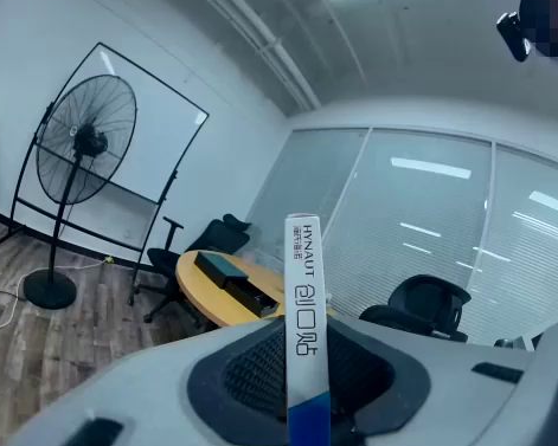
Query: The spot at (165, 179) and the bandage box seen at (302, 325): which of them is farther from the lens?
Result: the spot at (165, 179)
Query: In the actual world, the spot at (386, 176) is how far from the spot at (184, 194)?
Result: about 1.95 metres
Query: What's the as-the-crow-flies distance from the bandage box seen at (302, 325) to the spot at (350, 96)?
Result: about 2.50 metres
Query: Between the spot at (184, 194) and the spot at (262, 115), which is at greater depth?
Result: the spot at (262, 115)
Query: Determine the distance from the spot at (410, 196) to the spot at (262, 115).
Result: about 1.98 metres
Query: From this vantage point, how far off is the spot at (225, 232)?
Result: about 1.90 metres
